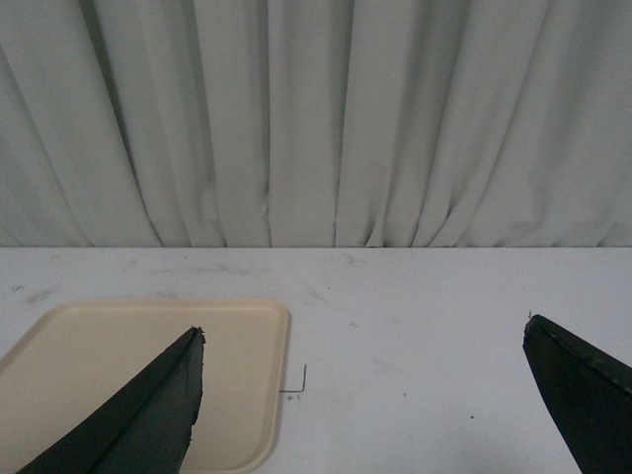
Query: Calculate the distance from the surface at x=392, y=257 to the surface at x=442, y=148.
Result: 181 mm
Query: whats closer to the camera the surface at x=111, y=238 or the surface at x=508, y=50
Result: the surface at x=508, y=50
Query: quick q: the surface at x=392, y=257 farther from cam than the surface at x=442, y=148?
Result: yep
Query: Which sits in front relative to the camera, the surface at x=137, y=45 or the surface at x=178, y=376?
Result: the surface at x=178, y=376
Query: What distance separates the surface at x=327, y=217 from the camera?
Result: 594 mm
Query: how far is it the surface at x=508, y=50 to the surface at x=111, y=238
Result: 614 mm
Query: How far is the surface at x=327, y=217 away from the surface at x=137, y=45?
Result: 328 mm
